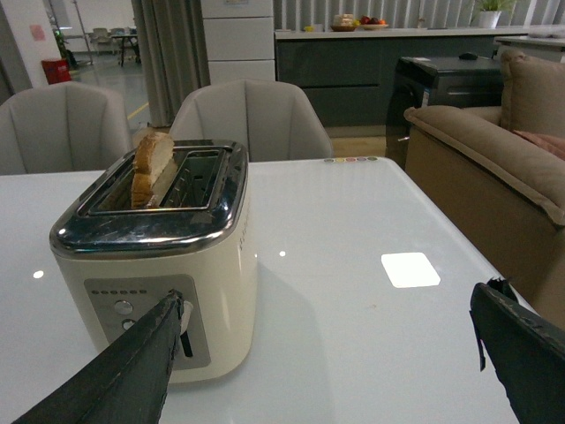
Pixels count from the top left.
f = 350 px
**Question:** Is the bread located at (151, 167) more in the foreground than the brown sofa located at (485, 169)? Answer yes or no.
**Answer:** Yes.

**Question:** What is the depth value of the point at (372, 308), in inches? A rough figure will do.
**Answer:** ~18 inches.

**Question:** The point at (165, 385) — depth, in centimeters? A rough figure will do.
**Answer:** ~9 centimeters.

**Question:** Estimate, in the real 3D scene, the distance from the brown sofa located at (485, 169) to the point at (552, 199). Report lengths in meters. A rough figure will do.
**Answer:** ~0.29 meters.

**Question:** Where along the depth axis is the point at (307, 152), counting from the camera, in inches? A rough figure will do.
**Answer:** ~40 inches.

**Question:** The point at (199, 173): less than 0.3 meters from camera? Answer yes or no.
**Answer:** No.

